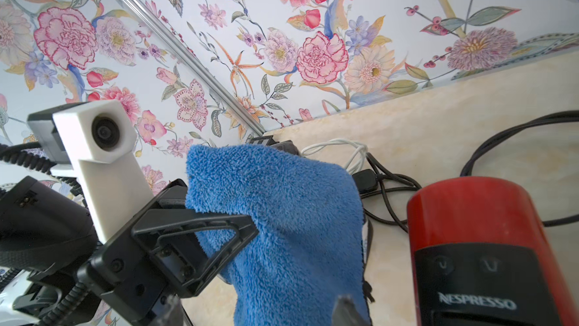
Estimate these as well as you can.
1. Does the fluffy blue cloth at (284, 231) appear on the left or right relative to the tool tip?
Right
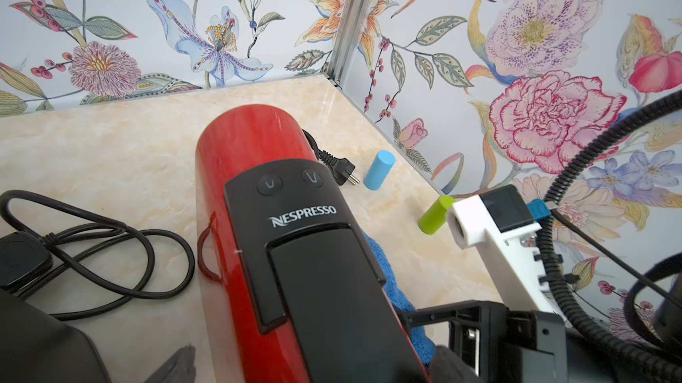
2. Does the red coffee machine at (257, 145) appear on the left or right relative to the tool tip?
Left
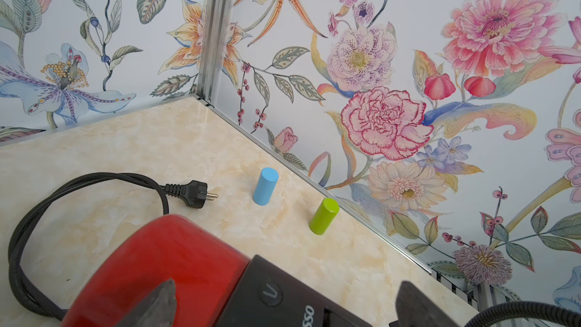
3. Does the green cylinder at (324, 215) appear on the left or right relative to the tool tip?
Right
